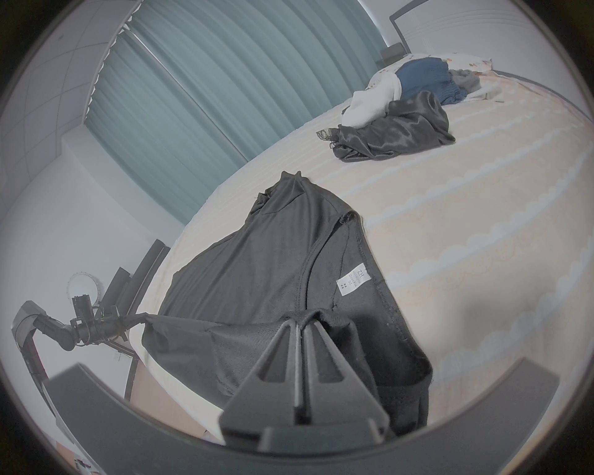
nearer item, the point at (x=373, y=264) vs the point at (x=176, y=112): point at (x=373, y=264)
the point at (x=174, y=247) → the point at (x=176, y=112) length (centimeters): 144.0
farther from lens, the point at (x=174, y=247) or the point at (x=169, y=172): point at (x=169, y=172)
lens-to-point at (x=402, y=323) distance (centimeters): 9.4
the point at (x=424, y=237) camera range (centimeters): 12.4
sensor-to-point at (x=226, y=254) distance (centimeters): 30.8
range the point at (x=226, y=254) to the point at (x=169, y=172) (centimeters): 219.6
